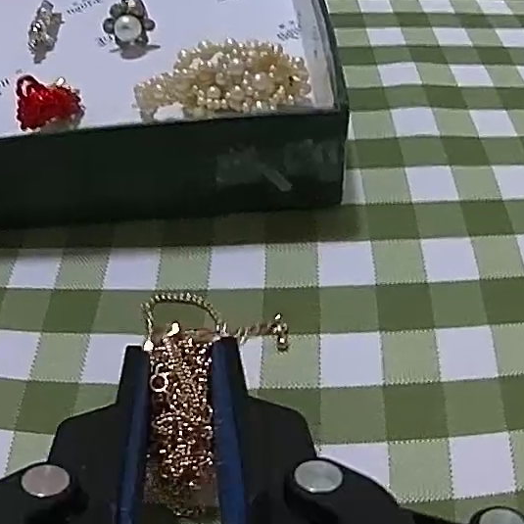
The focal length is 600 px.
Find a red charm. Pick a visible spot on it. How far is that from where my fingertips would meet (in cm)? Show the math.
Where the fingertips would meet: pixel (182, 382), depth ≈ 12.9 cm
Red charm: pixel (41, 103), depth ≈ 20.4 cm
Ahead = object depth - fingertip depth = 20.4 - 12.9 = 7.5 cm
Right of the fingertips ≈ -4.8 cm
Down from the fingertips ≈ -7.6 cm
Total distance = sqrt(ahead^2 + right^2 + down^2) = sqrt(7.5^2 + (-4.8)^2 + (-7.6)^2) = 11.7 cm
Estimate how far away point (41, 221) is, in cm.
17.9
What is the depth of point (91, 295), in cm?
16.1
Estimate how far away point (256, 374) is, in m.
0.14
